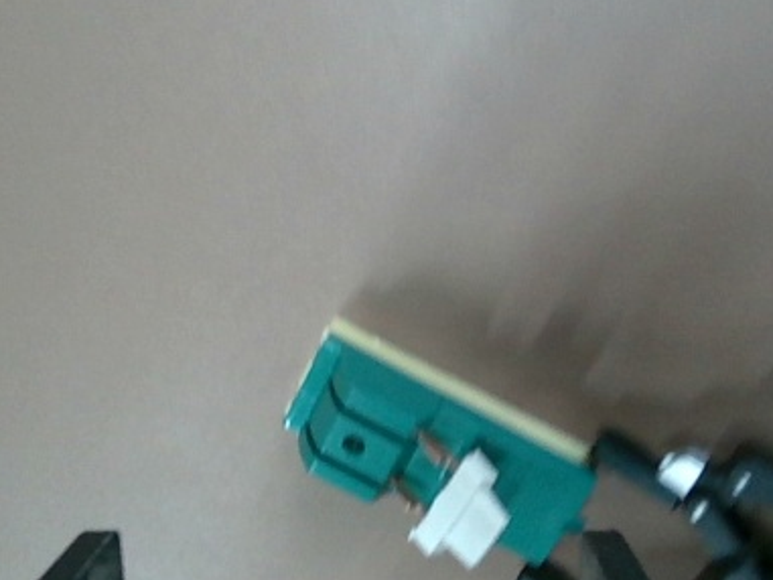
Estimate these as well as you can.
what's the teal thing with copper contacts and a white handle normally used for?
opening and closing an electrical circuit
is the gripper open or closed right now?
open
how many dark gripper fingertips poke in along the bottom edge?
two
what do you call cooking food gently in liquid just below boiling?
simmering
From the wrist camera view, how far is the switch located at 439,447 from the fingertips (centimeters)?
12.9 centimetres
